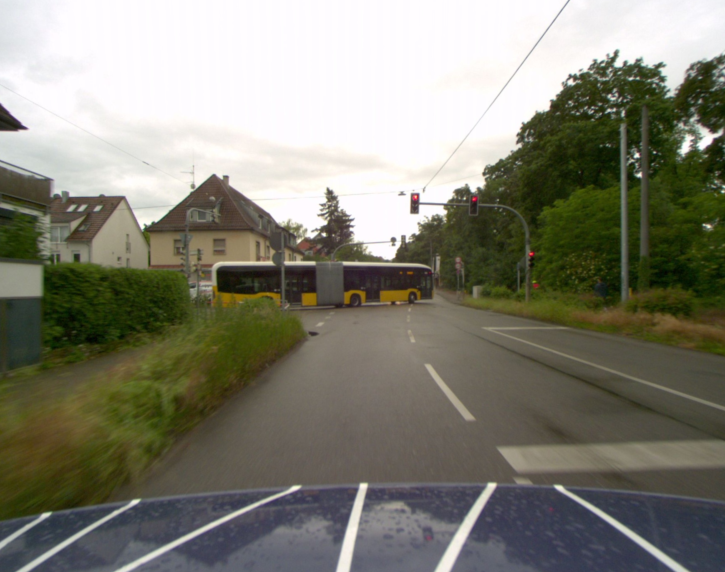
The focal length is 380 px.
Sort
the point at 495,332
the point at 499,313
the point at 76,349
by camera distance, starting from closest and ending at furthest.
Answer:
the point at 76,349 < the point at 495,332 < the point at 499,313

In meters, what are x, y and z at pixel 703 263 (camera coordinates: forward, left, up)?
(17.59, -15.90, 1.05)

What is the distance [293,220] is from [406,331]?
205 ft

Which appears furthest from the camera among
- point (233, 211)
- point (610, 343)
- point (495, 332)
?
point (233, 211)

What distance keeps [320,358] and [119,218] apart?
42880 millimetres

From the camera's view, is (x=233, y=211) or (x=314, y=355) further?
(x=233, y=211)

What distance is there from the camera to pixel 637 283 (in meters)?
22.4

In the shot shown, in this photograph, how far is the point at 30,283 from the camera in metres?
6.71

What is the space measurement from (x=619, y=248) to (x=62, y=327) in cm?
2653

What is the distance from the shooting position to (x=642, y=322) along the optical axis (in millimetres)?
10836

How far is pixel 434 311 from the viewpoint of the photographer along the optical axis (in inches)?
882

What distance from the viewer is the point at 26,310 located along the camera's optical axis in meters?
6.58

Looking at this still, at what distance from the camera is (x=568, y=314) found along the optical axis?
46.3 ft

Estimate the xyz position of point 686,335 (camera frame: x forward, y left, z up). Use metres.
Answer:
(9.02, -7.76, -1.19)

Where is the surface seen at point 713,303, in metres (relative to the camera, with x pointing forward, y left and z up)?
(15.31, -14.27, -0.71)

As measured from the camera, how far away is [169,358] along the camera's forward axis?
5439mm

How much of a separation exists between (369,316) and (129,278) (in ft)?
39.5

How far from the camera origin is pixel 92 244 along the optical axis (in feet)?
125

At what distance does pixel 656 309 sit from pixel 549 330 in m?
3.25

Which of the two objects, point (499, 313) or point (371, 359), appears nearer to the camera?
point (371, 359)

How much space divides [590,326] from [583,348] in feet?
12.3

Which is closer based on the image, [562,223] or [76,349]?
[76,349]

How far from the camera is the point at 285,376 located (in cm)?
711
